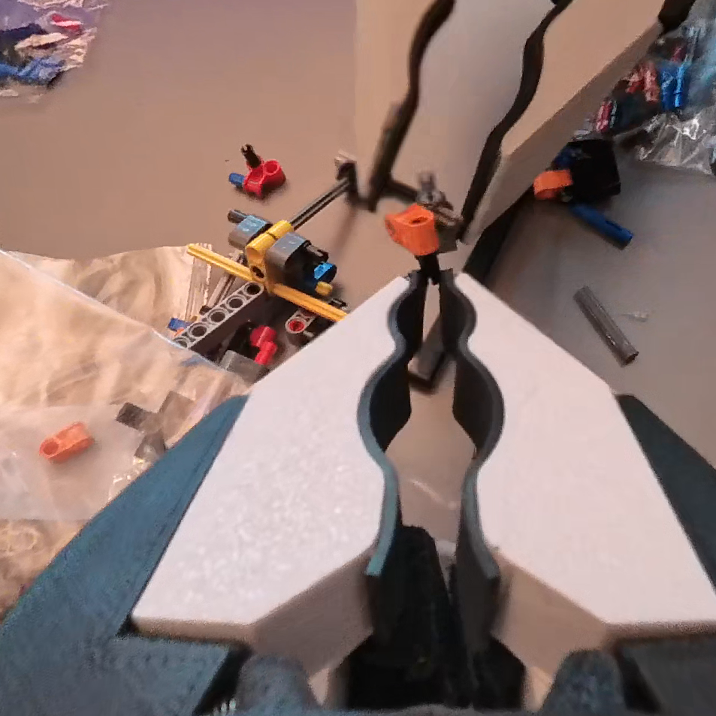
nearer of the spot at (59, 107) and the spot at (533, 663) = spot at (533, 663)
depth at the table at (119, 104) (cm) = 29.3
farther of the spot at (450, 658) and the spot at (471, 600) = spot at (450, 658)
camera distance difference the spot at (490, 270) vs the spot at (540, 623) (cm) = 15.8
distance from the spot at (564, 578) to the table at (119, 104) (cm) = 29.8
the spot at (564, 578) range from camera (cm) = 6.5
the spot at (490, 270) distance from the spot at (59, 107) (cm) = 21.9
